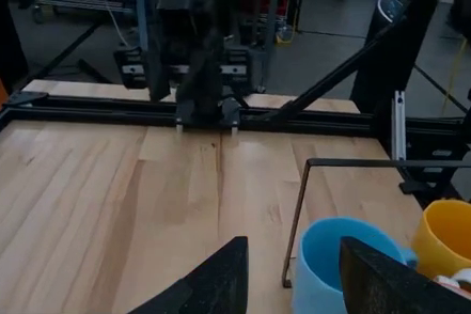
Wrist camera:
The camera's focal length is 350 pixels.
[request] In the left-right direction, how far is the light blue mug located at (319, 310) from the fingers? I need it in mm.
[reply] 33 millimetres right
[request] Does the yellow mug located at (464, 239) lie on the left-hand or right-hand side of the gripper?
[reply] right
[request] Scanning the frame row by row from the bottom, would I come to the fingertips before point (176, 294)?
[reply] no
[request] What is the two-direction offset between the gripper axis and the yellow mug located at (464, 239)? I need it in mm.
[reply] 192 millimetres right and 109 millimetres down
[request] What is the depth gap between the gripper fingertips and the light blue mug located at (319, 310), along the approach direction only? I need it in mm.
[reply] 146 millimetres
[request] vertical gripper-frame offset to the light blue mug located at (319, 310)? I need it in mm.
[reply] 136 millimetres down
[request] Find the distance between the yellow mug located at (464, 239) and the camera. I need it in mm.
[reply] 357 millimetres
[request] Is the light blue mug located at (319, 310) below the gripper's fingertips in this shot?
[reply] yes
